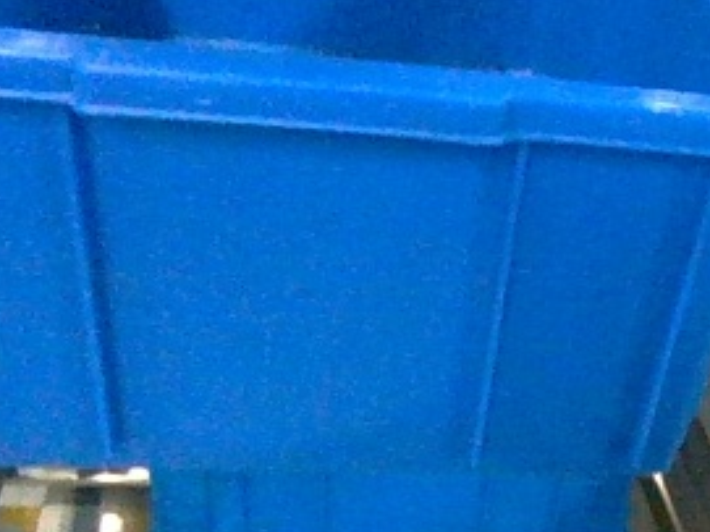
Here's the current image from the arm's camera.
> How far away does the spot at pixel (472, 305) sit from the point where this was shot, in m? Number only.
0.370
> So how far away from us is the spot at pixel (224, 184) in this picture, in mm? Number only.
345
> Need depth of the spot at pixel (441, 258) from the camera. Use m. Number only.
0.359
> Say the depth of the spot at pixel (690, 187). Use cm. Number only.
34.4
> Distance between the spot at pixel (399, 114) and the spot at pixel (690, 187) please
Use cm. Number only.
10.1
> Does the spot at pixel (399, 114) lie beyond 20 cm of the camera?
yes
